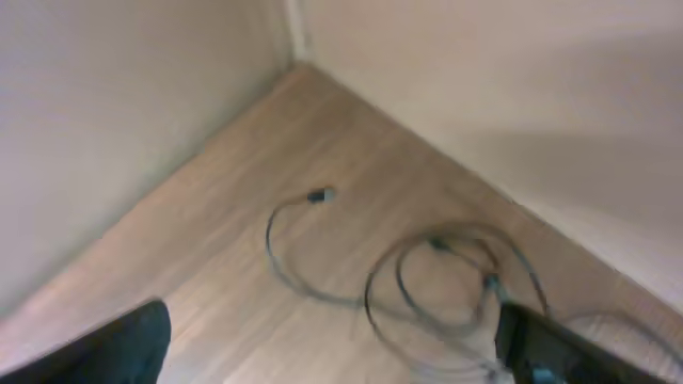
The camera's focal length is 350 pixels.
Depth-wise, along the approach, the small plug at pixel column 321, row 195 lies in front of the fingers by 32.5 centimeters.
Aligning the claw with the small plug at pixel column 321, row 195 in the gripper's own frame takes 2.3 centimeters left and 11.6 centimeters down.
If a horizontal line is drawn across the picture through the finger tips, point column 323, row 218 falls above it.
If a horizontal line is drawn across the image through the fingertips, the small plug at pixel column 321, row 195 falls above it.
